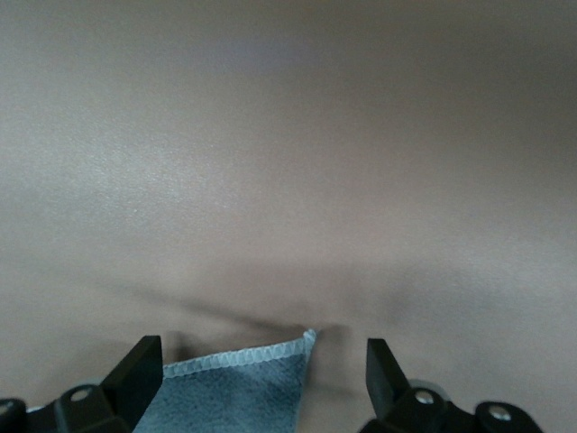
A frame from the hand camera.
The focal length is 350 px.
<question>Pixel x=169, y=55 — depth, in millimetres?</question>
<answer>Measured from the camera, pixel x=169, y=55 is 164 millimetres away.</answer>
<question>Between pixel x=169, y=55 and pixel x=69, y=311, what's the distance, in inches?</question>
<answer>The real-world distance between pixel x=169, y=55 and pixel x=69, y=311 is approximately 5.0 inches.</answer>
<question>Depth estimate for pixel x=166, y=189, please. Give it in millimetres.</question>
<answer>The distance from the camera to pixel x=166, y=189 is 161 millimetres.</answer>
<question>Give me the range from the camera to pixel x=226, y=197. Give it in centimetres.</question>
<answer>The z-distance from the camera to pixel x=226, y=197 is 16.2 centimetres.</answer>
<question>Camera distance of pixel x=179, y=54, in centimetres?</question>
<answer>From where the picture was taken, pixel x=179, y=54 is about 16.4 centimetres away.</answer>
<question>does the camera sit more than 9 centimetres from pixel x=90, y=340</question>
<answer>Yes.</answer>
